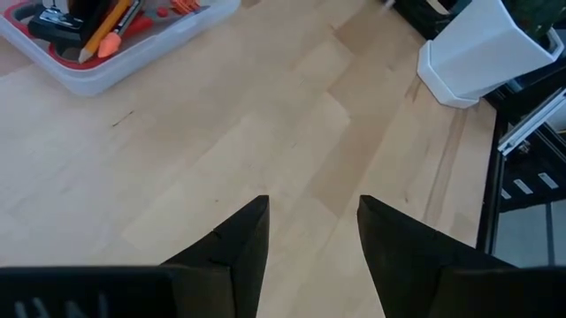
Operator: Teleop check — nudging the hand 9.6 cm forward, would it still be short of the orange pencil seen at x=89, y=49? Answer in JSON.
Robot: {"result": true}
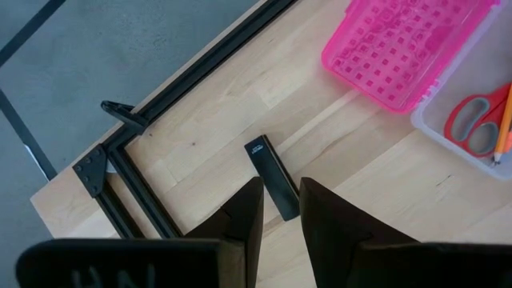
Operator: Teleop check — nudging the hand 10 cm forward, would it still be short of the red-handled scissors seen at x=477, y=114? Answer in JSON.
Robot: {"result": true}
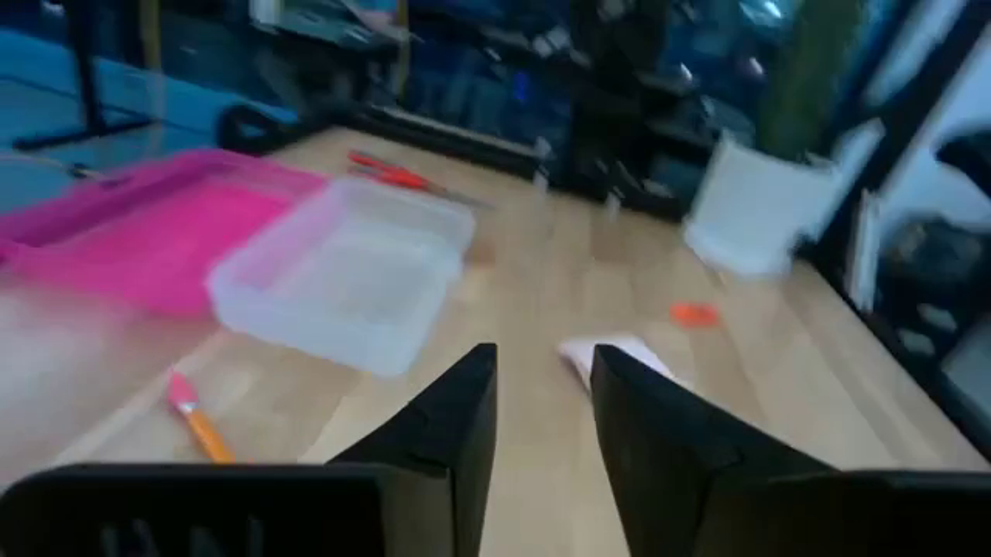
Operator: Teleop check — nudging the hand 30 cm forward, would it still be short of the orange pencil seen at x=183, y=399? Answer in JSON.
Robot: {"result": false}
